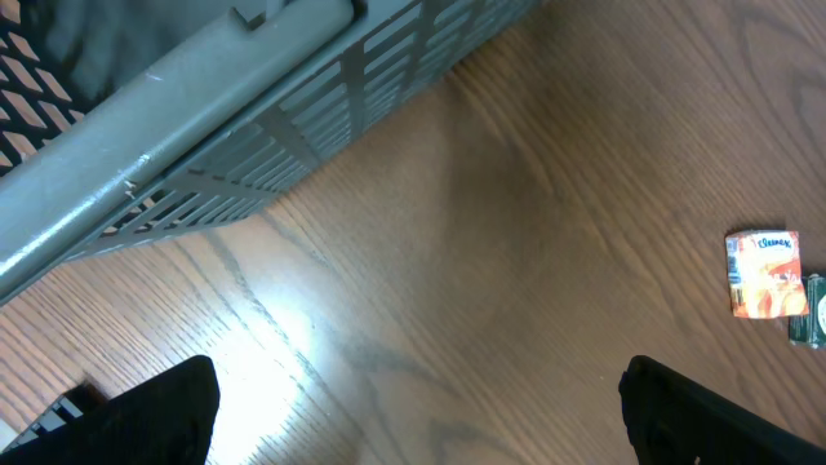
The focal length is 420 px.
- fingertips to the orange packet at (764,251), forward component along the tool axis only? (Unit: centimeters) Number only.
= 24
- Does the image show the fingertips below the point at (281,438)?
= no
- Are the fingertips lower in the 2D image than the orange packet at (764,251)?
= yes
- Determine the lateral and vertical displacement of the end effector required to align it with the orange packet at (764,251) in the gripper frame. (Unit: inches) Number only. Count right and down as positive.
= (12, 4)
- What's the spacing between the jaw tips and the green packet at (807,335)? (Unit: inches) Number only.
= 18
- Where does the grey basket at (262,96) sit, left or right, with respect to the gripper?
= left
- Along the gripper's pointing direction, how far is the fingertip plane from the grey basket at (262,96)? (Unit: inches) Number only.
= 2
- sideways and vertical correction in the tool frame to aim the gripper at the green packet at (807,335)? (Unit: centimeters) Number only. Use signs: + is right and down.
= (35, 17)
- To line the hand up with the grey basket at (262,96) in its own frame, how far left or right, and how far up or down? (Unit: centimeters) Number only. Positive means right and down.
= (-4, -5)
